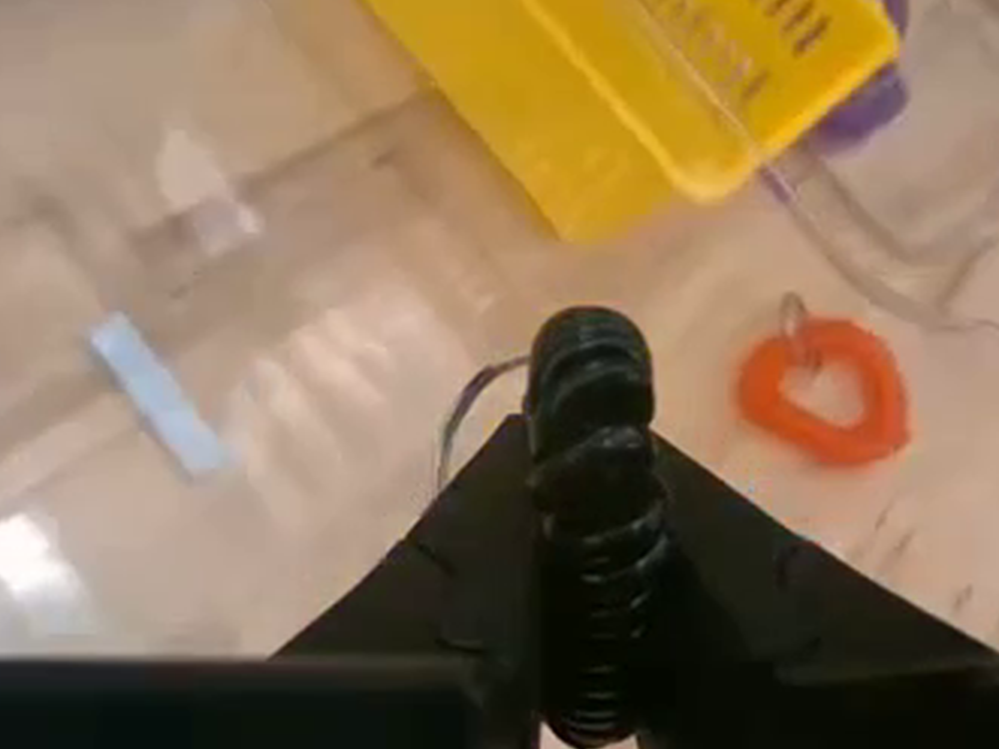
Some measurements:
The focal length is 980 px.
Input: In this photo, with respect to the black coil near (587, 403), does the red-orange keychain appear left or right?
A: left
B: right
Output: B
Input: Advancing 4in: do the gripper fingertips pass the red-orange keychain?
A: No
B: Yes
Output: A
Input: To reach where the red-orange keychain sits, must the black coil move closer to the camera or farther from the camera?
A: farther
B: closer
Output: A
